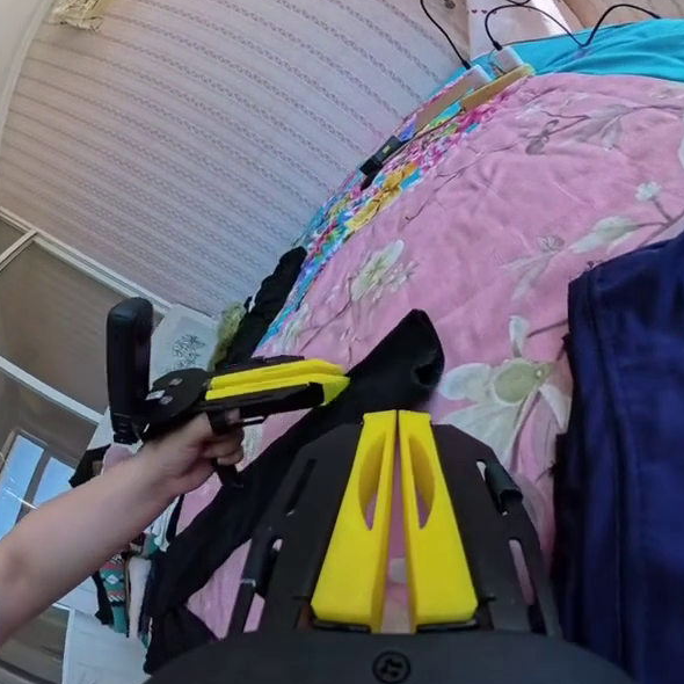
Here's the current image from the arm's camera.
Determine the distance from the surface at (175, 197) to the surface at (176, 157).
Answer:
~25.8 cm
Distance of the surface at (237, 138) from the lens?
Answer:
~157.4 cm
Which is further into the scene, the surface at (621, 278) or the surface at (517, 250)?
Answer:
The surface at (517, 250)
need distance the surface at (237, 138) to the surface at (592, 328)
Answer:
~194.5 cm
